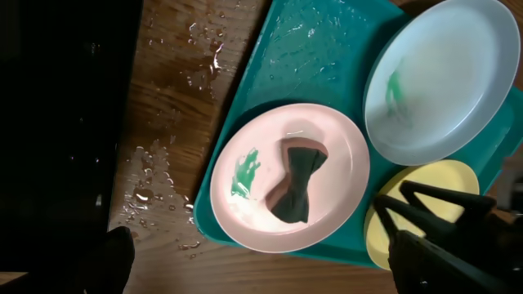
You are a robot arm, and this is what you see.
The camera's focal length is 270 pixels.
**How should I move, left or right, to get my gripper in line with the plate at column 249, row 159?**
Left

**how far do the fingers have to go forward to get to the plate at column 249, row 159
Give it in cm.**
18 cm

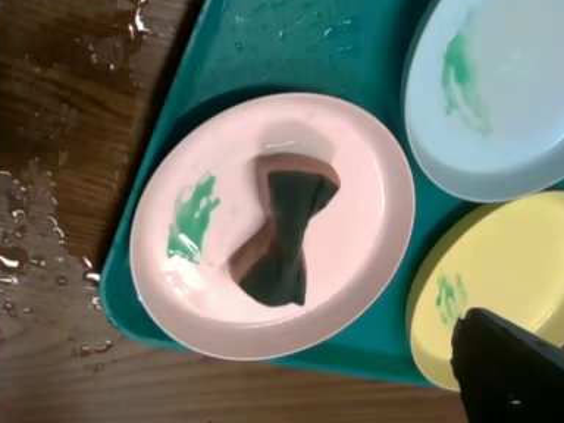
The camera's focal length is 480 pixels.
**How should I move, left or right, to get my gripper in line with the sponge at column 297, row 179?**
Right

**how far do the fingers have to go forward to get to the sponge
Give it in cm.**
17 cm

